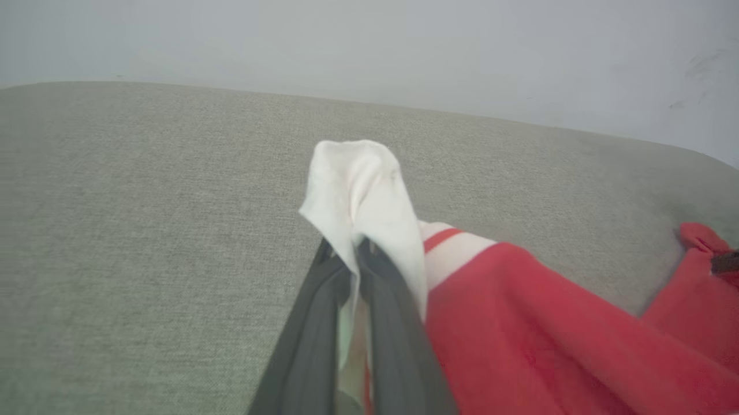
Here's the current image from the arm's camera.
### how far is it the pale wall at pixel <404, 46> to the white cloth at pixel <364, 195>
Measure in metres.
0.455 m

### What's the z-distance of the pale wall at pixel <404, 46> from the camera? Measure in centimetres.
46.8 cm

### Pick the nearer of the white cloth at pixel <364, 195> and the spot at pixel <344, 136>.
The white cloth at pixel <364, 195>

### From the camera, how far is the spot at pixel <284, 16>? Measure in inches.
16.7 in

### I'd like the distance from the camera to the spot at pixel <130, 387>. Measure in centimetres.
10.8 cm

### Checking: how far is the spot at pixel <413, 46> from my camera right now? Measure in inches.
18.4 in

